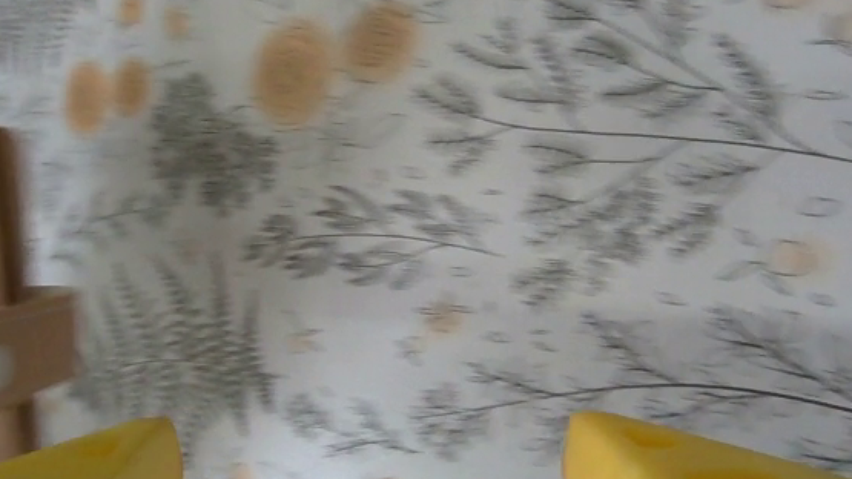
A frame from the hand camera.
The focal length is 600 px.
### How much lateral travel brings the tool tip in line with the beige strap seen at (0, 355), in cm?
7.3 cm left

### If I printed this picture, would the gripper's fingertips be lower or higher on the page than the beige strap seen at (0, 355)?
lower

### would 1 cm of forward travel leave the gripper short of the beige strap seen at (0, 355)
yep

